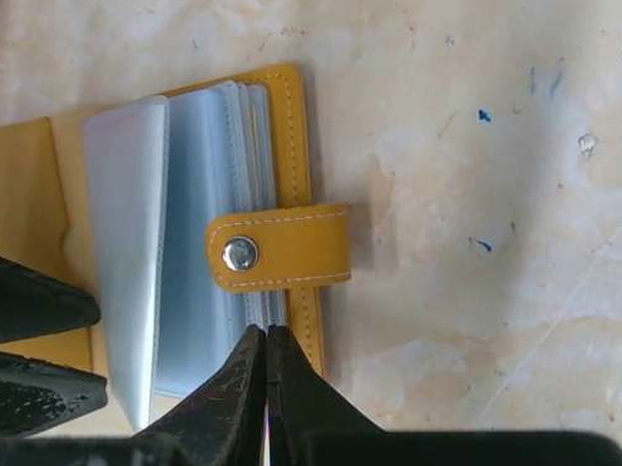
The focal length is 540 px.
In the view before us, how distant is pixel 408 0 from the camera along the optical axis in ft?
0.498

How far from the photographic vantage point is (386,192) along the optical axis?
0.158 metres

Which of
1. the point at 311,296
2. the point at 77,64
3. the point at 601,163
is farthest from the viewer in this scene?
the point at 77,64

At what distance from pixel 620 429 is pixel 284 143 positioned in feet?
0.387

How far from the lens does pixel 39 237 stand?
8.18 inches

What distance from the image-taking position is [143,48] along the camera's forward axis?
0.188m

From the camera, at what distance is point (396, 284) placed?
6.26 inches

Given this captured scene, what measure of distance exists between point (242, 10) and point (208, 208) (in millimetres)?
64

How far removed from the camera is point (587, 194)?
0.138 m

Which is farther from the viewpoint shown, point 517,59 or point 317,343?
point 317,343

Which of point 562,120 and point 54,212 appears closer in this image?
point 562,120

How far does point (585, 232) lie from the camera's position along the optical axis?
0.456ft

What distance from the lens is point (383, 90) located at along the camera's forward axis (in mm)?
156

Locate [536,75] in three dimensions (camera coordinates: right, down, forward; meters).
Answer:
(0.057, -0.039, 0.141)

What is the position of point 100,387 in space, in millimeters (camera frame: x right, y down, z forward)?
(-68, 50, 169)

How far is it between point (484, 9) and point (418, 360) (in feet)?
0.318

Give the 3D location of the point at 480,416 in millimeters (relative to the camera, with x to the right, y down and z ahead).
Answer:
(48, 52, 152)

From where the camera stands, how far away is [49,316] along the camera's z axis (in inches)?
7.49

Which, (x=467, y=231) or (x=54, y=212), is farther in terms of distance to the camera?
(x=54, y=212)

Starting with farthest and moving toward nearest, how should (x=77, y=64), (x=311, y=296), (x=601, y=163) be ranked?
(x=77, y=64)
(x=311, y=296)
(x=601, y=163)

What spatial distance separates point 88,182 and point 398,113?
0.355 feet

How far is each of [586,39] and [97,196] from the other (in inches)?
5.94

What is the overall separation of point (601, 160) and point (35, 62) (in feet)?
0.651
